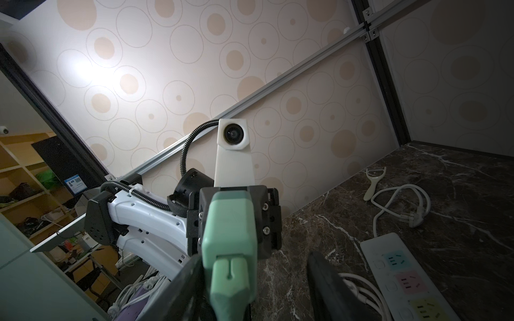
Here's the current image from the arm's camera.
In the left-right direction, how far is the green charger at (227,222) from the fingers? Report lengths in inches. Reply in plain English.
0.5 in to the left to line up with the green charger at (227,222).

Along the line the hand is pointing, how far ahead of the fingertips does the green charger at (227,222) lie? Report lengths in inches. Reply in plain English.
0.2 in more.

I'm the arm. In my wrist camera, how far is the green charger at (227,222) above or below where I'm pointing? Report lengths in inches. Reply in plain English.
Jog 0.8 in up.

